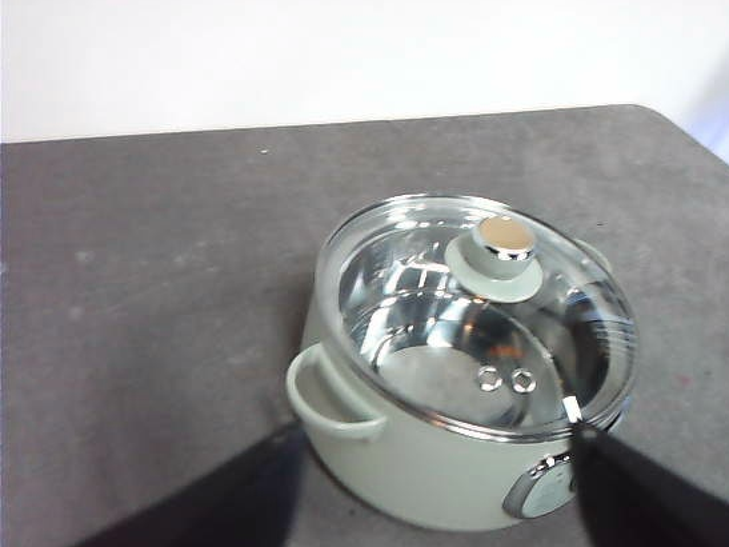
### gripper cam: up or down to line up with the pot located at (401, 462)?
down

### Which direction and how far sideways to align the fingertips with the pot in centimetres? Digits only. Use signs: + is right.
-2.2

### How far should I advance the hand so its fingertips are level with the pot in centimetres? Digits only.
20.7

